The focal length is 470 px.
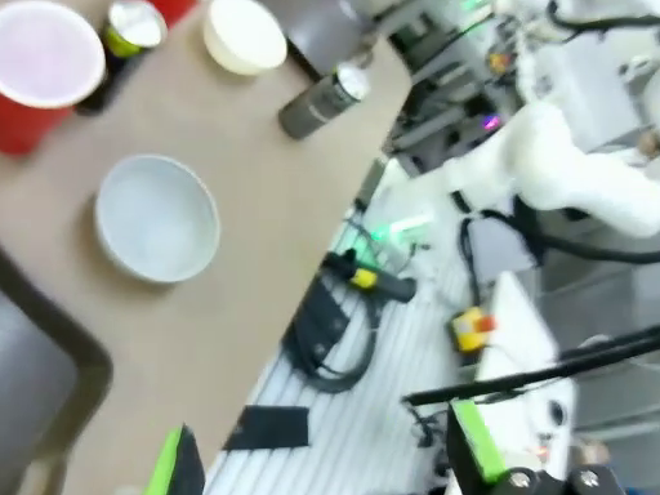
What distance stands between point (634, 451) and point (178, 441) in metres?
2.548

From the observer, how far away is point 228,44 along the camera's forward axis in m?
0.477

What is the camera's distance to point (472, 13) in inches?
69.26

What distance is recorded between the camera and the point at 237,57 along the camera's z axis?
1.611ft

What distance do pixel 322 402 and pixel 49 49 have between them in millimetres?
615

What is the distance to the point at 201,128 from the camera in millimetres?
487

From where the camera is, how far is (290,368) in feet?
2.251

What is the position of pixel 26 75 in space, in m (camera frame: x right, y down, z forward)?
(-0.221, -0.129, 0.277)

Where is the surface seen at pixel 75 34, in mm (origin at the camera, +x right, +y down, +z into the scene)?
(-183, -158, 282)

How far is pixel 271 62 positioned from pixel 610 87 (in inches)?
69.06

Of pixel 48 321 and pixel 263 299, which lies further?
pixel 263 299

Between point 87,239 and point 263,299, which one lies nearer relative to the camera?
point 87,239

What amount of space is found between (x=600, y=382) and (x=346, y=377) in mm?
2173

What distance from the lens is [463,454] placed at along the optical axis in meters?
0.112

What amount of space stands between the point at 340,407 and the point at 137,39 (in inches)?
24.78

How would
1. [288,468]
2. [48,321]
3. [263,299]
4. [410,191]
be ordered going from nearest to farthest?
[48,321]
[263,299]
[288,468]
[410,191]

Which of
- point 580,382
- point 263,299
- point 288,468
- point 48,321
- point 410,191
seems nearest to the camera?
point 48,321

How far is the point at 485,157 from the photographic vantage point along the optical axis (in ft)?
2.501

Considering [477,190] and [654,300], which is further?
[654,300]

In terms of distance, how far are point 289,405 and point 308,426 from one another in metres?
0.050

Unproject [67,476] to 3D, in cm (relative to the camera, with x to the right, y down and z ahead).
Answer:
(-20.6, 18.4, 30.0)

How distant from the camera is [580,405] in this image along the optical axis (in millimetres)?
2241

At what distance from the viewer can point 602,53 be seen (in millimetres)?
1593
